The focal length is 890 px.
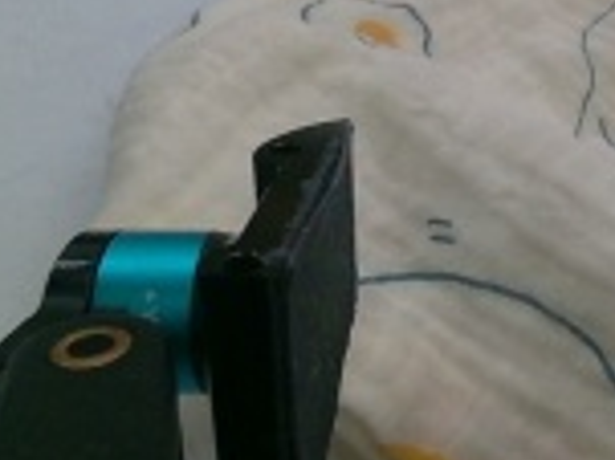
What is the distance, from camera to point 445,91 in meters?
0.17

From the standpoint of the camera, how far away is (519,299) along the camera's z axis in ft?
0.47

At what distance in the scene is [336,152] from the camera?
95 mm

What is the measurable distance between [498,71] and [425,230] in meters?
0.05

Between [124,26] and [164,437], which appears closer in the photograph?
[164,437]

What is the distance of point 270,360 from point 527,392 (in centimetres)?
6.8

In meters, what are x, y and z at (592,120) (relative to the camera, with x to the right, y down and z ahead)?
(0.059, -0.023, 0.177)

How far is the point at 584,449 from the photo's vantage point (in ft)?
0.41

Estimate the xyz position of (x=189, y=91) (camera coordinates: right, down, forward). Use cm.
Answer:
(-2.3, -2.8, 18.3)

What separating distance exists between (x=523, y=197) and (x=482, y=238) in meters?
0.01

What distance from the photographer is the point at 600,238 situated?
13.9 centimetres

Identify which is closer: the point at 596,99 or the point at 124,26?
the point at 596,99

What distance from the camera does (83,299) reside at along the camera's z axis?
0.08 meters

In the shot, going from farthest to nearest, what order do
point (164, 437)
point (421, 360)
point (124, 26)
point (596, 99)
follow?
1. point (124, 26)
2. point (596, 99)
3. point (421, 360)
4. point (164, 437)

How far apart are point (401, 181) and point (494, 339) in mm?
38

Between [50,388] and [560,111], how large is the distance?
0.14 meters

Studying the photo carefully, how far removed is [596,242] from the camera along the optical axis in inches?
5.48

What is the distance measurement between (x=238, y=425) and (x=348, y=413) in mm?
61

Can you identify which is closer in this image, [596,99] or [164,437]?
[164,437]

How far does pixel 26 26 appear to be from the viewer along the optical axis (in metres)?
0.22

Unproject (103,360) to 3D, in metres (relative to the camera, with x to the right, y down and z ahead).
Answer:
(-0.015, 0.010, 0.071)

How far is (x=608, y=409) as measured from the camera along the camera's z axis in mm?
127

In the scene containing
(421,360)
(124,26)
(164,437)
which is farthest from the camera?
(124,26)
